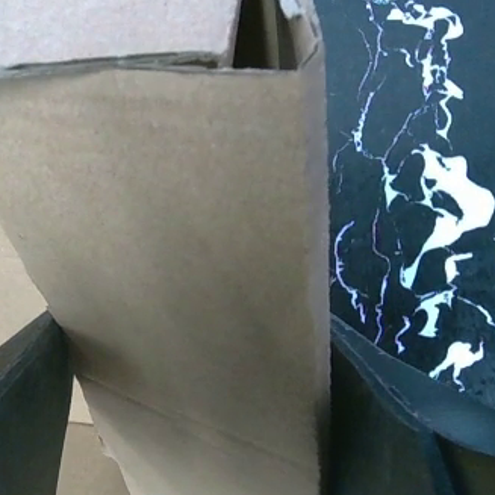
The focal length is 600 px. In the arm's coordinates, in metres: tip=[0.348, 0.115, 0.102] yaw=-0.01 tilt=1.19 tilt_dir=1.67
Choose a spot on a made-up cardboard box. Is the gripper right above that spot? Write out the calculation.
Made-up cardboard box: pixel (80, 117)
Spot straight below the gripper: (189, 322)
Error right in the image: about 0.005 m, ignoring height (the point only appears left of the landing spot because of the viewpoint)
Error up in the image: about 0.018 m
Image right, in the arm's axes = (cos(yaw), sin(yaw)) = (cos(-0.01), sin(-0.01)) = (1.000, -0.010)
Image up, in the arm's axes = (-sin(yaw), cos(yaw)) = (0.010, 1.000)
Move = error right * image right + error up * image up = 0.005 * (1.000, -0.010) + 0.018 * (0.010, 1.000) = (0.005, 0.018) m
Target = tip + move = (0.348, 0.115) + (0.005, 0.018) = (0.353, 0.133) m
Length of the move = sqrt(0.005^2 + 0.018^2) = 0.019 m
Lined up (within 0.02 m)? 0.019 < 0.02, so yes
